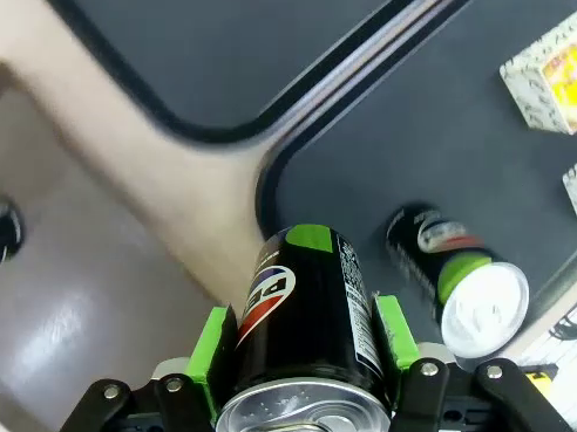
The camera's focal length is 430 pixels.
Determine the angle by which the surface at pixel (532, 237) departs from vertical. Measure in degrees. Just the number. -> 89
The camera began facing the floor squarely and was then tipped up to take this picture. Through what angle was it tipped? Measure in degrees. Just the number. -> 16
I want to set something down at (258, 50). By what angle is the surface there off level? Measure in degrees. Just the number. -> 0
